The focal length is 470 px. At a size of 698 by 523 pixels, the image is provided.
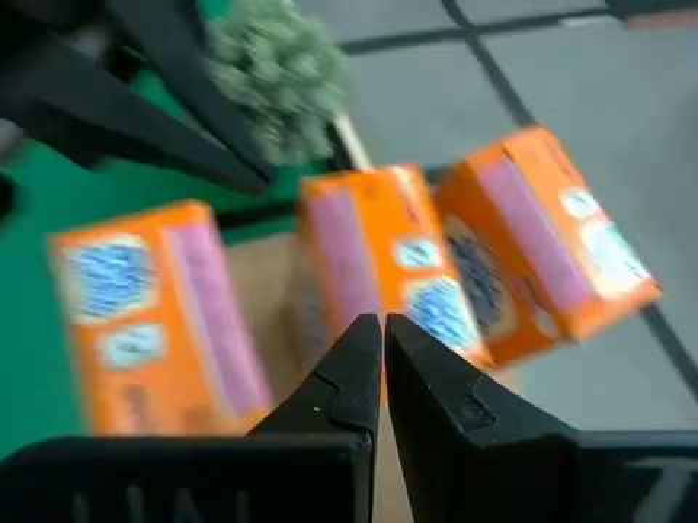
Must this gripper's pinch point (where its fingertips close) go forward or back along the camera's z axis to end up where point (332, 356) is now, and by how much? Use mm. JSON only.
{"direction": "back", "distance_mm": 28}

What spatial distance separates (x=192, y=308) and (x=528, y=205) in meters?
0.111

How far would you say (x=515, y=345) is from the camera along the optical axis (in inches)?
6.75

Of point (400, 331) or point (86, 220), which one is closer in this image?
point (400, 331)

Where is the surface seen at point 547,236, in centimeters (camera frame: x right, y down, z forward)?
(6.5, -0.8, 15.6)

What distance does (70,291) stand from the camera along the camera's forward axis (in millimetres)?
121

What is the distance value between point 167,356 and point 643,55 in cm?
251.3

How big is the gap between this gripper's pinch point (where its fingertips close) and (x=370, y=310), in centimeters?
2.7

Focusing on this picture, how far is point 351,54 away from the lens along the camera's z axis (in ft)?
5.720

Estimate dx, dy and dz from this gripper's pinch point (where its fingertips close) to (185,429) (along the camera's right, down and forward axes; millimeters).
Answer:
(-49, 22, 3)

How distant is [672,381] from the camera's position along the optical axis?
1378mm

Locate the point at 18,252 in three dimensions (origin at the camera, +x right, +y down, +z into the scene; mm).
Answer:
(-275, -8, 390)

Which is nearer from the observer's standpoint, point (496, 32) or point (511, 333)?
point (511, 333)

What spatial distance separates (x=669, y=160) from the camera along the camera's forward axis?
5.844 feet

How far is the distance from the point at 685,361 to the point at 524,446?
5.642 feet

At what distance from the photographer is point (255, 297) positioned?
25.7cm

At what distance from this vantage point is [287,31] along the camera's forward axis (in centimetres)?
36.0

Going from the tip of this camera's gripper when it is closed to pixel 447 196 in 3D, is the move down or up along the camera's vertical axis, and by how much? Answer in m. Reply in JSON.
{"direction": "up", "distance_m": 0.043}

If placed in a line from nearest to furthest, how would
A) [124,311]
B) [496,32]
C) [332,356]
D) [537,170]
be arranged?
[332,356]
[124,311]
[537,170]
[496,32]

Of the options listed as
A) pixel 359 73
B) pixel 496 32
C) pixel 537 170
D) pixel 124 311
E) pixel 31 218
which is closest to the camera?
pixel 124 311

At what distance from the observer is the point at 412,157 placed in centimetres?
157.8

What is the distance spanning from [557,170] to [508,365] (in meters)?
0.074

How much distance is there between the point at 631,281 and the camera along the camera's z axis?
154 millimetres

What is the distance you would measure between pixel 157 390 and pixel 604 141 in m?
1.989

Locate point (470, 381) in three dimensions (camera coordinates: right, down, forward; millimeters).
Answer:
(18, 18, 71)

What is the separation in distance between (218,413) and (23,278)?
35.4 centimetres

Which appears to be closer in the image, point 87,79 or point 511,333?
point 87,79
